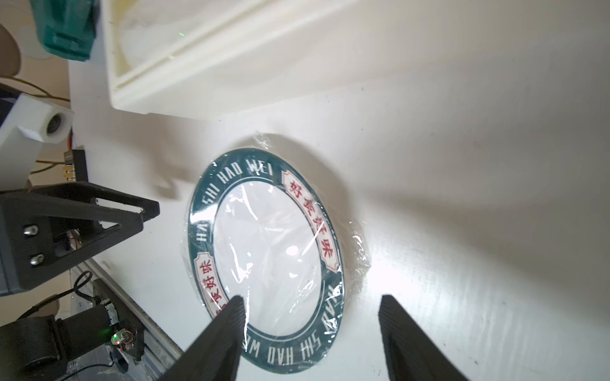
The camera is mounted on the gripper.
<question>In order to align with the plastic wrap at (263, 251), should the arm translate left or right? Use a full sentence.</question>
<answer>The plastic wrap at (263, 251) lies to the gripper's left.</answer>
<question>How far does the hand have to reach forward to get level with the plastic wrap at (263, 251)? A rough figure will do. Use a full sentence.</question>
<answer>For the fingertips to be even with the plastic wrap at (263, 251), the arm must advance 79mm.</answer>
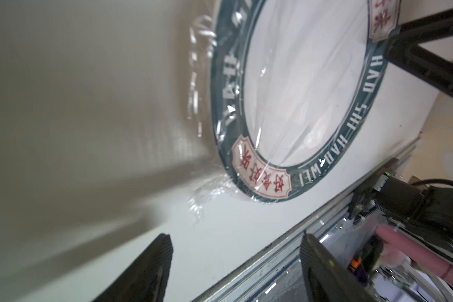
<question>In order to align with the plastic wrap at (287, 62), should the arm translate left or right? Use a full sentence.</question>
<answer>The plastic wrap lies to the gripper's right.</answer>
<question>How far does the hand have to reach forward to get level with the plastic wrap? A rough figure will do. Use a full sentence.</question>
<answer>For the fingertips to be even with the plastic wrap, the arm must advance 56mm.</answer>
